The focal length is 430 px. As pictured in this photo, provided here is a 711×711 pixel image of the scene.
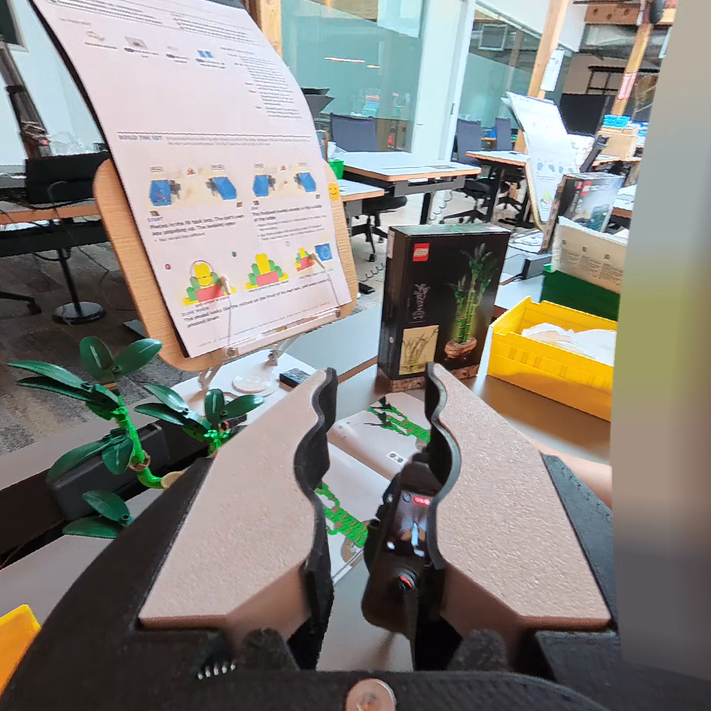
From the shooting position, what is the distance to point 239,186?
0.57 metres

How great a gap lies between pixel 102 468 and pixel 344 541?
282mm

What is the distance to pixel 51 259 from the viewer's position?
3.24 m

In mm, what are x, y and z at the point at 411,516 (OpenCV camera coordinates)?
(38, 109, 271)

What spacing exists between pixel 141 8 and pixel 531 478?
67.5cm

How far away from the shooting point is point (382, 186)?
278.3cm

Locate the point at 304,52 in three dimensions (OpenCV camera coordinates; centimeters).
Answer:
(-47.8, -303.1, 489.8)

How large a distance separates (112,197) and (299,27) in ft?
17.28

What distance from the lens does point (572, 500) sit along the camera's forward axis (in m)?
0.08

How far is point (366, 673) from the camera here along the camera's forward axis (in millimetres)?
48

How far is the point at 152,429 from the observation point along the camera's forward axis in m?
0.54

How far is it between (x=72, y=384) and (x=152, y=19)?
0.49m

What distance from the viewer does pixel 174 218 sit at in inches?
20.31

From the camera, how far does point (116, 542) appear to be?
75 mm

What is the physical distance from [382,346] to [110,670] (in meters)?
0.69

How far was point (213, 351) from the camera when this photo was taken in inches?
21.33

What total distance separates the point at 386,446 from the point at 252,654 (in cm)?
56.5

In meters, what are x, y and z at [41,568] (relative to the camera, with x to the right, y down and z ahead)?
(-0.310, 0.216, 0.424)
